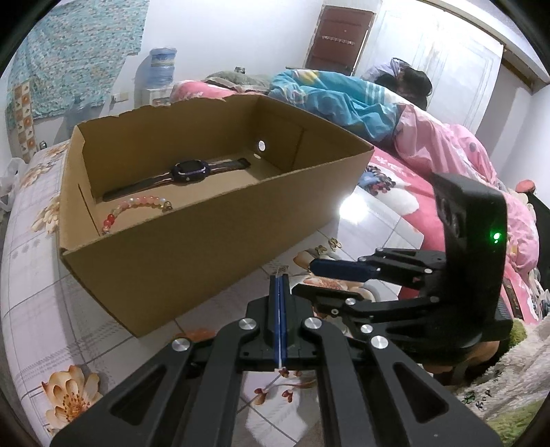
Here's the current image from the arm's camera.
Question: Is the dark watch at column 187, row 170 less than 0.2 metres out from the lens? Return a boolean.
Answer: False

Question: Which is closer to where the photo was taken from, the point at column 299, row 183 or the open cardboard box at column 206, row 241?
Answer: open cardboard box at column 206, row 241

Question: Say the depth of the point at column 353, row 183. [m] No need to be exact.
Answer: 0.24

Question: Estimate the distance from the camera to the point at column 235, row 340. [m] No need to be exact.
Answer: 0.07

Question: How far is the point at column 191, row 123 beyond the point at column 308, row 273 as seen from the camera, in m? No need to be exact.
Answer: 0.04

